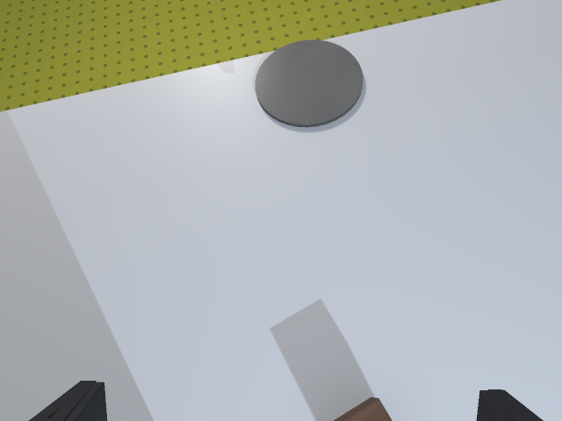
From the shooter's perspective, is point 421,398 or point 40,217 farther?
point 40,217

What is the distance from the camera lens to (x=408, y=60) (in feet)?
1.139

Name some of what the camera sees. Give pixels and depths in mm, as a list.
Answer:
- coaster (308, 83): 343 mm

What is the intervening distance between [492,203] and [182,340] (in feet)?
0.776

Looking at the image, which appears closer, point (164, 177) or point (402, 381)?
point (402, 381)

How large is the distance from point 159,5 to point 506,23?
137.5 cm

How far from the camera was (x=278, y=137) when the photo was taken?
0.329 meters

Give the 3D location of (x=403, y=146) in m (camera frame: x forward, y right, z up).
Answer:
(0.313, 0.096, 0.050)

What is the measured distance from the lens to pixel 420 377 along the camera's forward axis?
0.806ft

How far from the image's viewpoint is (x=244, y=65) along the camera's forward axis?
36.5 centimetres

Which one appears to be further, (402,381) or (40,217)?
(40,217)

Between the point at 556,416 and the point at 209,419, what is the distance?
0.203 meters

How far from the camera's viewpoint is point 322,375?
0.252m

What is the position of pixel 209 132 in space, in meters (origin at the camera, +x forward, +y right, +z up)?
(0.339, -0.060, 0.066)

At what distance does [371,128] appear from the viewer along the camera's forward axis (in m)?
0.323

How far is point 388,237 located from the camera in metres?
0.284

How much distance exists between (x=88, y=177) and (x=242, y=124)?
0.136 m

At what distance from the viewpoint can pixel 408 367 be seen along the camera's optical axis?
0.249m
